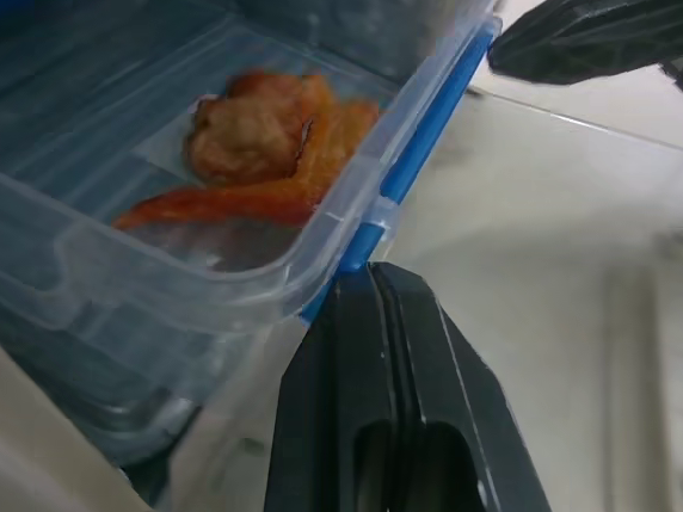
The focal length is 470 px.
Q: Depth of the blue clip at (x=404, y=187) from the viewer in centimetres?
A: Approx. 11.0 cm
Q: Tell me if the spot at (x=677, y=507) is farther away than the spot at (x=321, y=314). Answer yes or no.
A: Yes
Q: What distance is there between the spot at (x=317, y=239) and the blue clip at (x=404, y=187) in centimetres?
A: Approx. 3.2 cm
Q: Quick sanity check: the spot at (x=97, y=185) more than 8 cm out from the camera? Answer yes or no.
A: Yes
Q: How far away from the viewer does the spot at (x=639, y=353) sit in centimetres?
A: Approx. 16.3 cm
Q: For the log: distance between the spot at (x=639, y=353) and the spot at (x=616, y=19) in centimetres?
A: Approx. 11.1 cm
